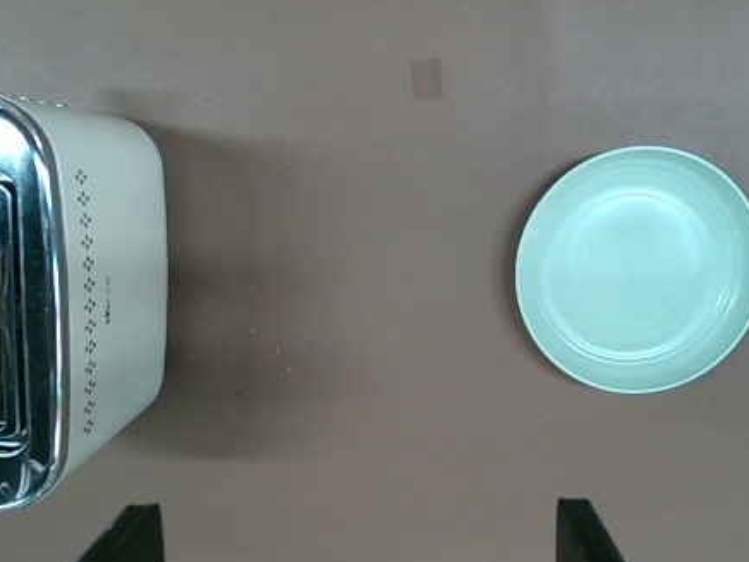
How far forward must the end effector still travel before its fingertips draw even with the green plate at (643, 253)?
About 38.3 cm along the axis.
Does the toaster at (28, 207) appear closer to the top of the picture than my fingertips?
Yes.
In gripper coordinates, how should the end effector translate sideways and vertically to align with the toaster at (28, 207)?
The alignment correction needed for the toaster at (28, 207) in the gripper frame is 19.9 cm to the left and 7.6 cm up.
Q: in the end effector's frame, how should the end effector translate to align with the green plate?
20.3 cm to the right and 3.8 cm up, roughly.
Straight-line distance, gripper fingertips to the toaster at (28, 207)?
The gap is 29.8 cm.
